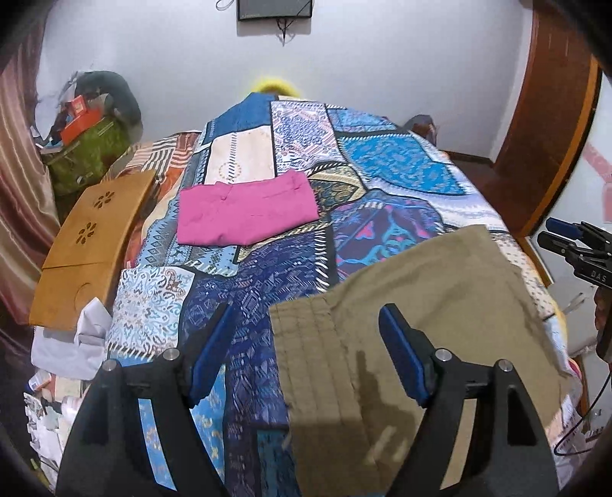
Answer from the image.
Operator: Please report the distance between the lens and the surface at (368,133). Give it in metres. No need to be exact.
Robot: Approximately 0.59 metres.
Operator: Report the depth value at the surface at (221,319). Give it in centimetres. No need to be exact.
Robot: Approximately 9 centimetres.
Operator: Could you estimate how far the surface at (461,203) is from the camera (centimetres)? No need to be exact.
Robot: Approximately 41 centimetres.
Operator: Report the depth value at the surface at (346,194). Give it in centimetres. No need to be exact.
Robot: Approximately 39 centimetres.
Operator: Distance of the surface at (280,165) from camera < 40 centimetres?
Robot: No.
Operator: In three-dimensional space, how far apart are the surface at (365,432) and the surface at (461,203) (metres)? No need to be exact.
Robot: Approximately 0.46 metres.
